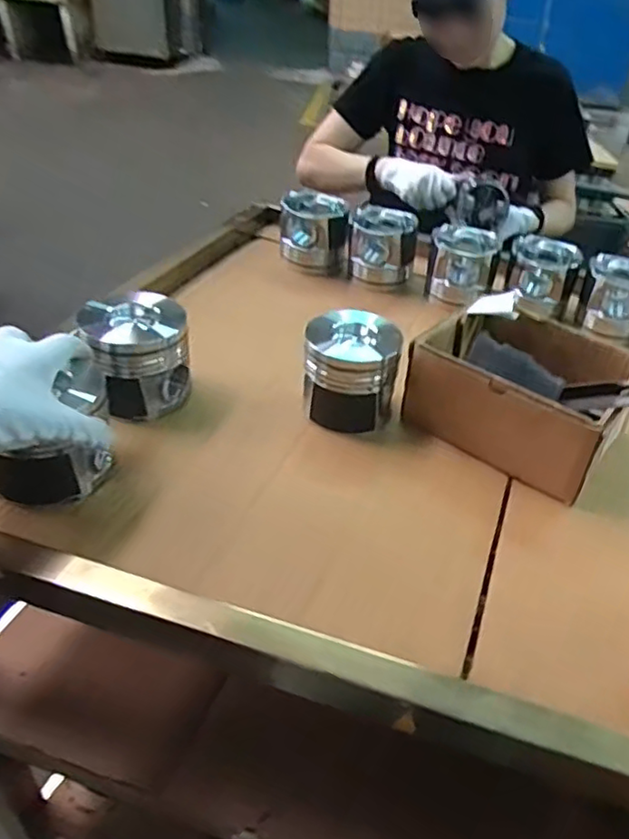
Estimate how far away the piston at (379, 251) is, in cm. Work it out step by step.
Endpoints: (380, 206), (380, 288)
Actual size: about 11.6 cm
Size in the image = 288 - 206 = 82 px
Focal length: about 640 px
Distance from the camera = focal length * actual size / size in the image = 640 * 11.6 / 82 = 90.5 cm
